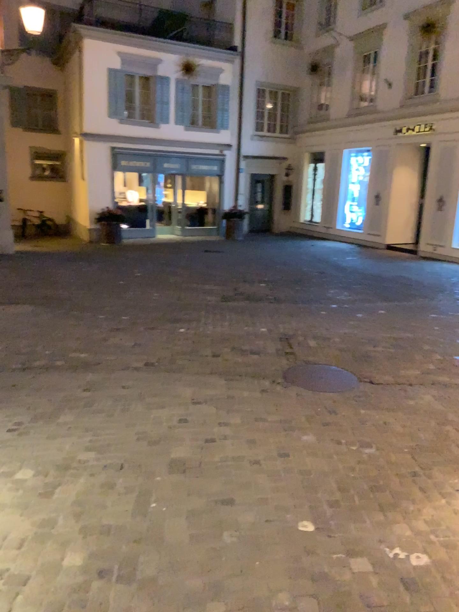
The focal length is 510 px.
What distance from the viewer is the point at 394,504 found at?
2887mm

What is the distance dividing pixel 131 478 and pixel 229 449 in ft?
2.38

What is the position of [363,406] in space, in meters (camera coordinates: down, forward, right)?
(0.90, 4.28, 1.14)

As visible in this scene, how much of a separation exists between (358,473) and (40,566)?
74.9 inches

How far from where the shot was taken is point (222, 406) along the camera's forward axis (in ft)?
13.8

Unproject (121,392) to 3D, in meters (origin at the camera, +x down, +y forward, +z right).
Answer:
(0.81, 4.42, -0.93)

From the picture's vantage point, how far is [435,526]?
2.70 m

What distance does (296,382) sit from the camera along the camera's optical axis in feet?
15.8

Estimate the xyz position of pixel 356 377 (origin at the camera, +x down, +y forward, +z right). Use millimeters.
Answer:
(764, 4949, 1244)

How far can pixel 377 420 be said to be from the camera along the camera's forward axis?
13.2 feet

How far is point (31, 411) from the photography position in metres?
3.97

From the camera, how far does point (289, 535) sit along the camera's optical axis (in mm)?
2590

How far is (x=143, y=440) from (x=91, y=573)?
1.31 m

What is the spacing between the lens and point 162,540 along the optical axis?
99.1 inches

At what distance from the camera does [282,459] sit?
133 inches

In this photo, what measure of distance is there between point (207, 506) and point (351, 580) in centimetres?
86
